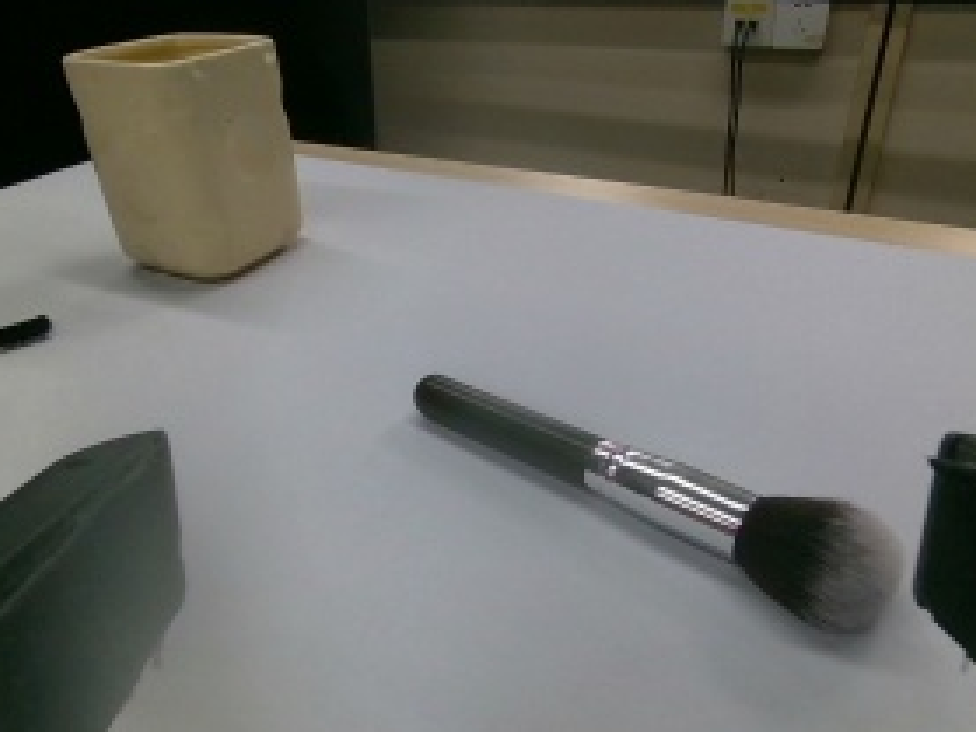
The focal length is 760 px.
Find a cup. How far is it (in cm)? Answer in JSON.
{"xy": [176, 96], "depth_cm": 34.3}
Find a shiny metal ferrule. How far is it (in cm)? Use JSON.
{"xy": [687, 502], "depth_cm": 21.8}
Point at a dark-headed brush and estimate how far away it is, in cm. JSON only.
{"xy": [809, 548], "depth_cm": 18.9}
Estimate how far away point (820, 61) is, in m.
1.304
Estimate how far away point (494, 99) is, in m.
1.629
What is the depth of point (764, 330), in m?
0.325
